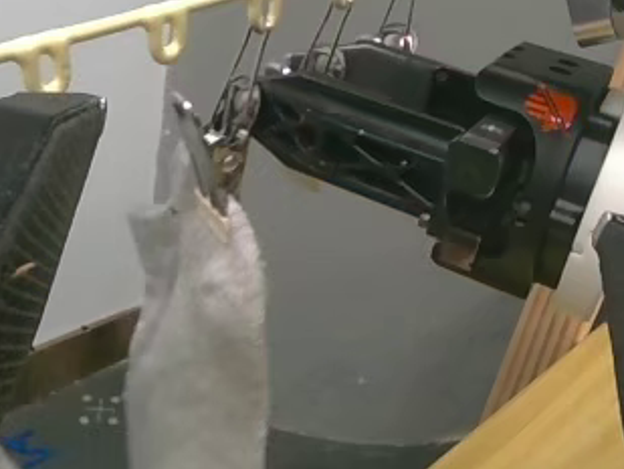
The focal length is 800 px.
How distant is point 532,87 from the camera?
0.188 meters

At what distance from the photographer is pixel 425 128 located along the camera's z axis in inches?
7.49

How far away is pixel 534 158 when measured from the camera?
0.184m

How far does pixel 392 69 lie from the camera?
0.669ft

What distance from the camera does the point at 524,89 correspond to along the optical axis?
188 mm

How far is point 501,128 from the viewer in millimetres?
182

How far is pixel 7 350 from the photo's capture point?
7.4 centimetres

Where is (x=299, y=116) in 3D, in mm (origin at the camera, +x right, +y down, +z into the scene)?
(-3, -29, 195)

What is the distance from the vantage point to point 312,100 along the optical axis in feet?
0.641

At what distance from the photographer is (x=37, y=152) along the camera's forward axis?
0.077 m
